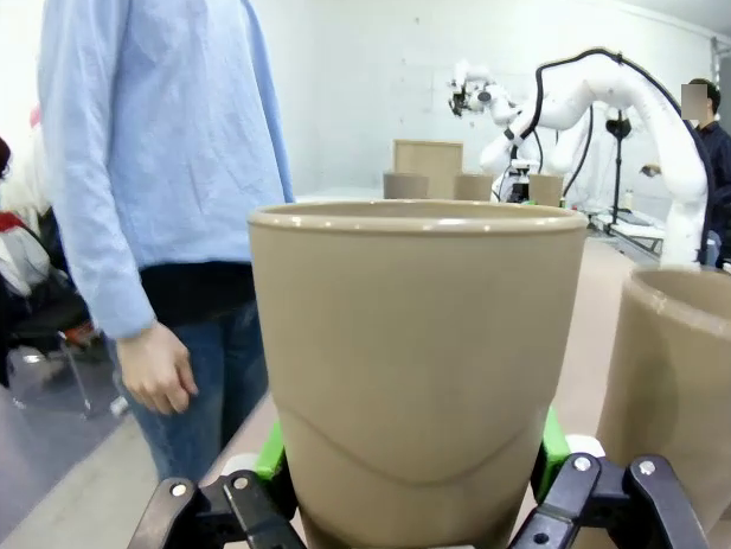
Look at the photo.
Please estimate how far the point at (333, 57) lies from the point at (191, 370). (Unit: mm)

3650 mm.

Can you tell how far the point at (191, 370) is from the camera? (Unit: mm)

549 mm.

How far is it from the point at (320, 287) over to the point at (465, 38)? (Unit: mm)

3924 mm.

